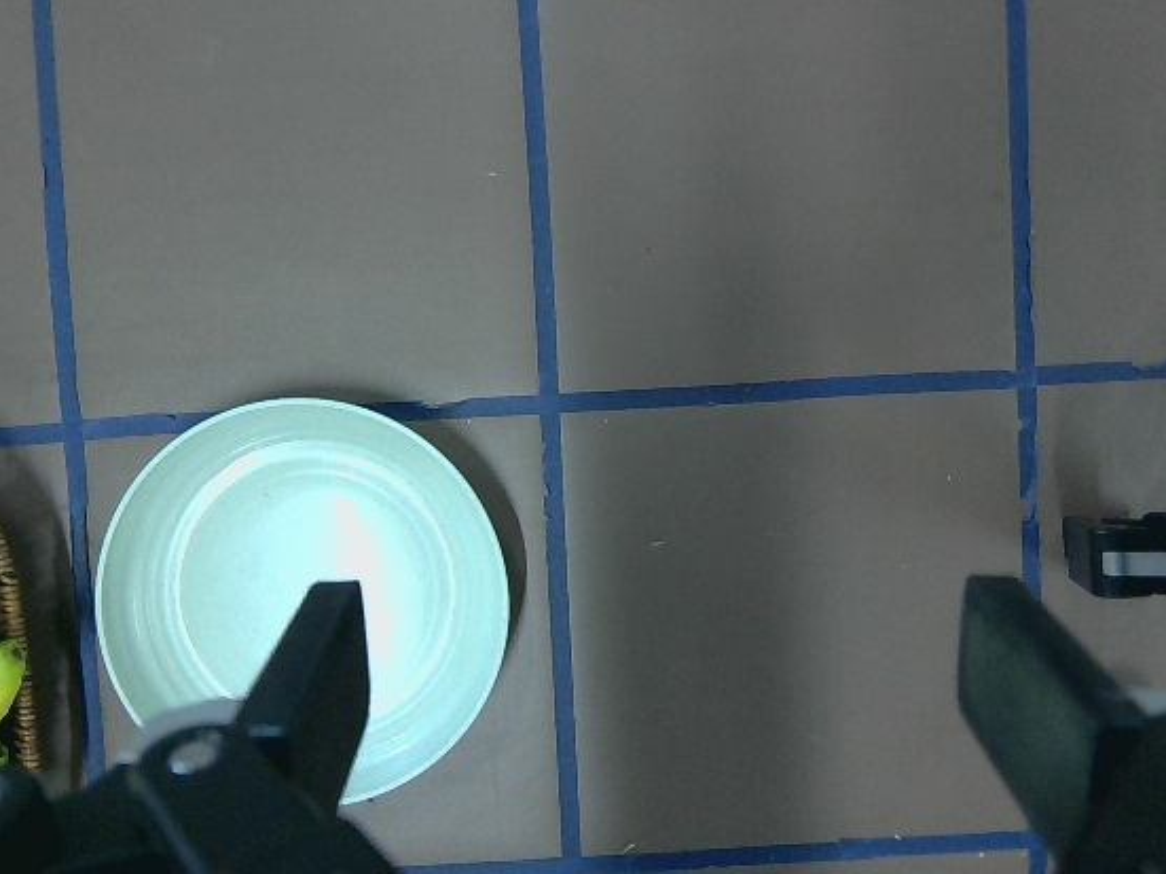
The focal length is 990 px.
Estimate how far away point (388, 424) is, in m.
0.47
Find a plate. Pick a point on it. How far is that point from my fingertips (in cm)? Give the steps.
Where the fingertips would meet: at (661, 603), depth ≈ 15.9 cm
Plate: at (284, 494), depth ≈ 49.0 cm
Ahead = object depth - fingertip depth = 49.0 - 15.9 = 33.1 cm
Right of the fingertips ≈ -16.3 cm
Down from the fingertips ≈ 2.6 cm
Straight-line distance = √(ahead² + right² + down²) = √(33.1² + (-16.3)² + 2.6²) = 37.0 cm
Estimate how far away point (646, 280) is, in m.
0.49
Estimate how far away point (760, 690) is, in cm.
50.2
